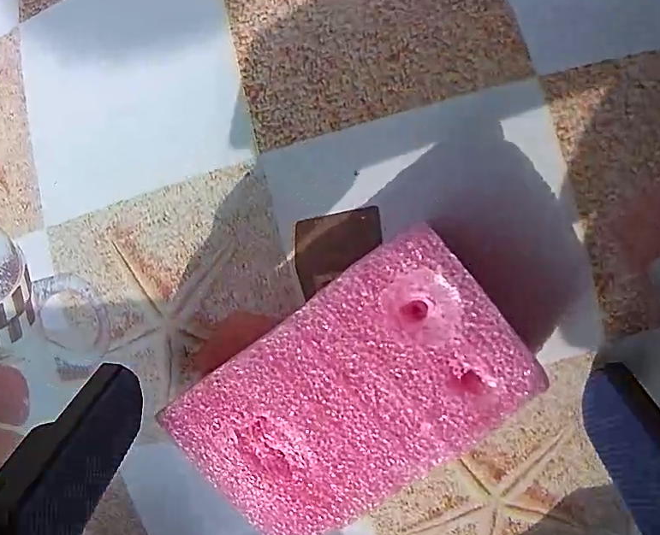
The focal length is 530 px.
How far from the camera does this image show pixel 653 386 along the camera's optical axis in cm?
10.7

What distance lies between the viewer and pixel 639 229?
0.104 m

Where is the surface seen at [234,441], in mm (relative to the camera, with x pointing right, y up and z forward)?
(-20, -36, 103)

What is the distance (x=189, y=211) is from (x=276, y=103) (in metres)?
0.033

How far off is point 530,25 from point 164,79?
88 mm

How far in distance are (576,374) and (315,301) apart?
0.206 ft

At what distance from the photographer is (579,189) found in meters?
0.106

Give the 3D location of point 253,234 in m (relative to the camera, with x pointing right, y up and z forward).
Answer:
(-0.017, 0.007, 0.119)

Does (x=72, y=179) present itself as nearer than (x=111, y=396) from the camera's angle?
No

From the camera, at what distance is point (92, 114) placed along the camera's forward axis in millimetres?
124

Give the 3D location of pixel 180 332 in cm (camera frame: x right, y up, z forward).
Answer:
(-3.7, -1.6, 12.5)

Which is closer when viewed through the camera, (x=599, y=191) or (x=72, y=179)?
(x=599, y=191)

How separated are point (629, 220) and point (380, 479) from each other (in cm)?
7.8

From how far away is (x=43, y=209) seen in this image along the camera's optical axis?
129 millimetres

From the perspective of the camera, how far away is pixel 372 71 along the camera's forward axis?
4.36 inches

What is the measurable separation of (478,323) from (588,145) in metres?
0.049

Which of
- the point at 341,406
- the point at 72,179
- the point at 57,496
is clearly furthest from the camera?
the point at 72,179

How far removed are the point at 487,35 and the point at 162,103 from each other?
0.079m

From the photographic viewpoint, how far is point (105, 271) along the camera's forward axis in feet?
0.417

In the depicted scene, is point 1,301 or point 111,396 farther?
point 1,301

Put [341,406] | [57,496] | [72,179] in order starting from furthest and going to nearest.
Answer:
[72,179]
[341,406]
[57,496]

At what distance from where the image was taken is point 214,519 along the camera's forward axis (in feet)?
0.425

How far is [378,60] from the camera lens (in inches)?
4.35
